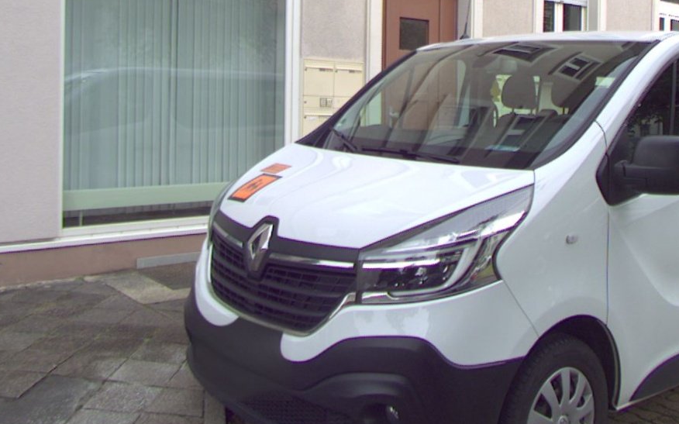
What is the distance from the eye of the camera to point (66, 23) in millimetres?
6110

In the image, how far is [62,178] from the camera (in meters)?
5.92

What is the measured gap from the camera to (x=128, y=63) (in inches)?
256

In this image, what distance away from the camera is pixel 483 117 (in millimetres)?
5084

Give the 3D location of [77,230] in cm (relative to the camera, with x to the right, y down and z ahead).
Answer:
(-204, 13, 603)

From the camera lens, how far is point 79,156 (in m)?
6.34

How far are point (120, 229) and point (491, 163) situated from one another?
3985mm

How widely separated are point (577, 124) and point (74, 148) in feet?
14.7

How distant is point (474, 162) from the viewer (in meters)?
3.10

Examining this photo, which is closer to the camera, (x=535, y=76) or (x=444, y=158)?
(x=444, y=158)

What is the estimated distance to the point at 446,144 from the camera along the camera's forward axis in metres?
3.27

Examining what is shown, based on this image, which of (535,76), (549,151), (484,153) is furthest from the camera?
(535,76)

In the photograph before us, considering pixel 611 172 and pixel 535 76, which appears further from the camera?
pixel 535 76

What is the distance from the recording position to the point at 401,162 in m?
3.23

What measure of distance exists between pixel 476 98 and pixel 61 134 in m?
3.29

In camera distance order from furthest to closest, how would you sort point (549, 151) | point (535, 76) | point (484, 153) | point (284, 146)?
1. point (535, 76)
2. point (284, 146)
3. point (484, 153)
4. point (549, 151)

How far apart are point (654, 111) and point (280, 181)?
6.26 ft

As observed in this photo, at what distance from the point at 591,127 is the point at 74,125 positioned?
4523mm

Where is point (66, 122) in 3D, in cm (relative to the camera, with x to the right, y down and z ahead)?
(-222, -70, 619)

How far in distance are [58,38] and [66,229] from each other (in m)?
1.42

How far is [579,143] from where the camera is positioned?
3063 mm

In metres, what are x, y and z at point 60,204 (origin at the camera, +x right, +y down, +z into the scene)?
(-2.15, -0.07, 5.94)

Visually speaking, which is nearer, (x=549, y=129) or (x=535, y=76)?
(x=549, y=129)
